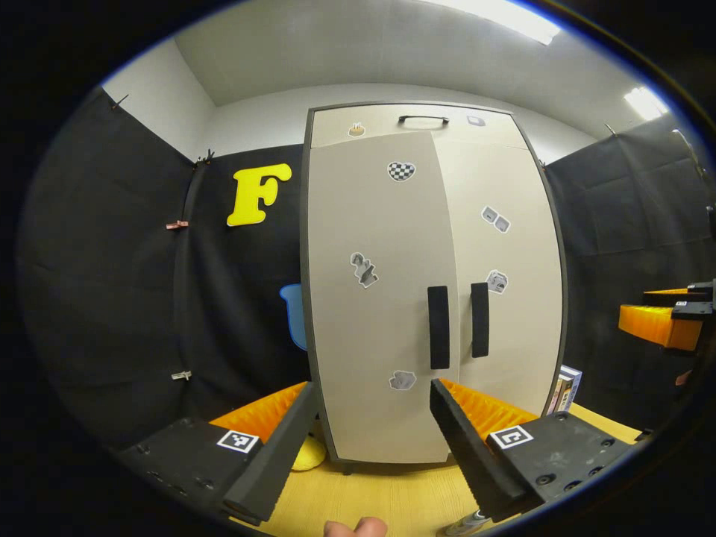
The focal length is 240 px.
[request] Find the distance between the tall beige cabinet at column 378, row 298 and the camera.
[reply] Relative to the camera, the tall beige cabinet at column 378, row 298 sits at a depth of 40.8 cm.
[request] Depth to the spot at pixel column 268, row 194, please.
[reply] The image puts the spot at pixel column 268, row 194 at a depth of 94.2 cm.
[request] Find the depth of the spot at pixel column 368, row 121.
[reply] From the look of it, the spot at pixel column 368, row 121 is 47.3 cm from the camera.
